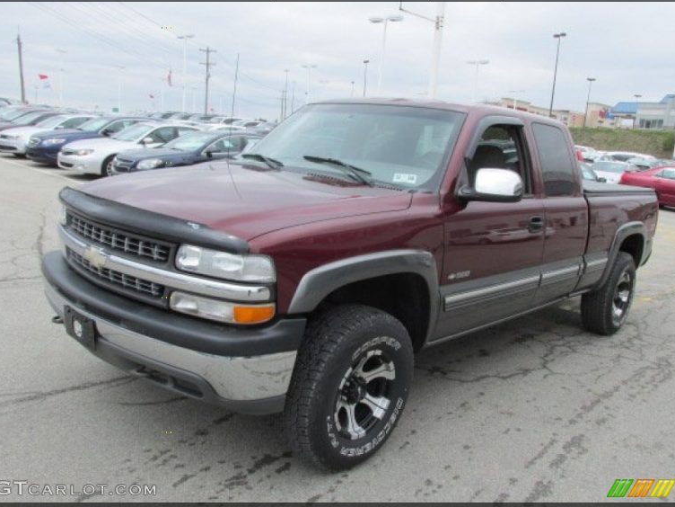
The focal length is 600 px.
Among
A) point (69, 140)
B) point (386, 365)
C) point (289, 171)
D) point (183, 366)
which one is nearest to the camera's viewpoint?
point (183, 366)

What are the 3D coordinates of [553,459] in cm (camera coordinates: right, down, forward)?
(117, 112, 325)

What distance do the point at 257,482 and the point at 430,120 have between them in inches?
92.3

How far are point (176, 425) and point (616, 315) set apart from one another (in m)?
4.17

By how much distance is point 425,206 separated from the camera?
3.26 m

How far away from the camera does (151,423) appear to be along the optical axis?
3324mm

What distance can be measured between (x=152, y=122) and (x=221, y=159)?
13863mm

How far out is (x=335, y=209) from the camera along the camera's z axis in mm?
2894

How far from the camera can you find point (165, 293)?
2.63 m

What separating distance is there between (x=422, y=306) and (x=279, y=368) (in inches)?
42.6

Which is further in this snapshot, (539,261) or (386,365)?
(539,261)

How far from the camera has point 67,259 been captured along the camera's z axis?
3341 mm

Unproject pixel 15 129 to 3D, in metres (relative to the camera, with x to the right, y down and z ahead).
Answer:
(-10.43, -4.00, 19.47)

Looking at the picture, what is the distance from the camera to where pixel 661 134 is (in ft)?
217

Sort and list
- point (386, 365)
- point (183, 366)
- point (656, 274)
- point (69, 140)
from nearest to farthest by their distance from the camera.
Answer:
point (183, 366)
point (386, 365)
point (656, 274)
point (69, 140)

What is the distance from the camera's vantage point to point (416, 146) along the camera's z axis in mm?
3665

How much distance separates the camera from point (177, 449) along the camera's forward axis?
3098 millimetres

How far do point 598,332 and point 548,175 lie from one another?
1.93m

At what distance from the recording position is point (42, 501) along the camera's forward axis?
2626 millimetres

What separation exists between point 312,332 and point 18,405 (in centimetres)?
187

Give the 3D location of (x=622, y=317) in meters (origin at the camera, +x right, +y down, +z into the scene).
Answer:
(2.72, 0.61, 5.70)

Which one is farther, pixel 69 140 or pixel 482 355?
pixel 69 140
